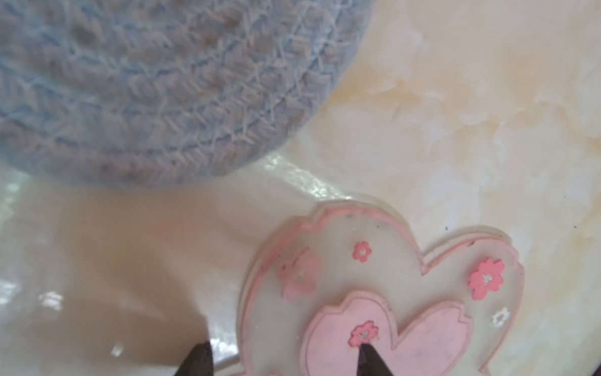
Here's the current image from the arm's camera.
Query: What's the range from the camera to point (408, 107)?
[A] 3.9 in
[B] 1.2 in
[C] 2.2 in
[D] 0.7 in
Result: A
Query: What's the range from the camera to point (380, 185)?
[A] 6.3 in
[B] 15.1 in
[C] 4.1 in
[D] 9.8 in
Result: C
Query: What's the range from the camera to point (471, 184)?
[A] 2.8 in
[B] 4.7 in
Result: B
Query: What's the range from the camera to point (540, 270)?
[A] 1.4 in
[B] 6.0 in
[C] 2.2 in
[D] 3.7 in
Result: B
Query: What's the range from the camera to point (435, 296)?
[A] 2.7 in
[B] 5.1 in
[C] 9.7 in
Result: B
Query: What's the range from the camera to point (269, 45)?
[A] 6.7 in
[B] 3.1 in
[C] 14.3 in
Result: B
